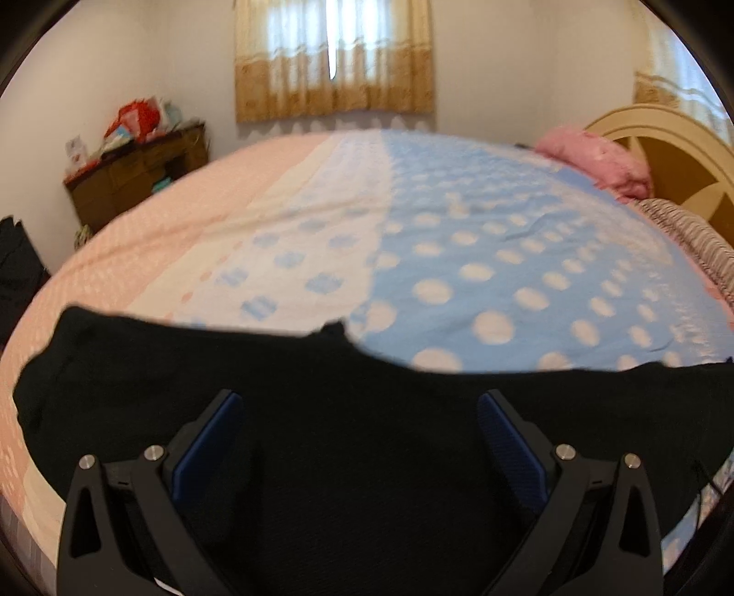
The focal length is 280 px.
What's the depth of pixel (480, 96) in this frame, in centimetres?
approximately 156.5 centimetres
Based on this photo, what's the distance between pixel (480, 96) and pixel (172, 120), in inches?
approximately 101.9 inches
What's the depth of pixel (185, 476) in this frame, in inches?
approximately 2.3 inches
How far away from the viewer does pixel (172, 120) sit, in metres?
approximately 1.609 metres
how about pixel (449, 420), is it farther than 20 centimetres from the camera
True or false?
false
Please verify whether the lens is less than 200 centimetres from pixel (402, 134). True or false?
true
